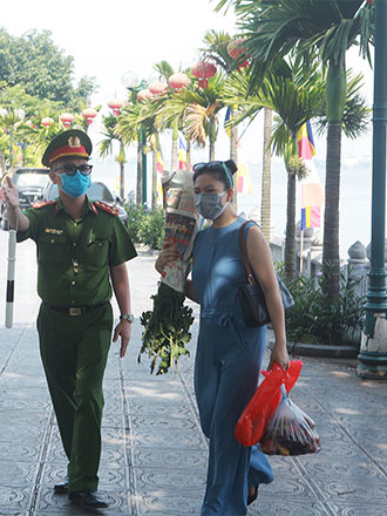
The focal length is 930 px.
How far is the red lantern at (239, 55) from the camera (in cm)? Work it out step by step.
Edge pixels: (234, 39), (241, 68)
True size ≈ 35.4 cm
Size in the image = √((241 - 234)² + (68 - 39)²) = 30 px
Depth = focal length × true size / size in the image = 930 × 35.4 / 30 = 1097.4 cm
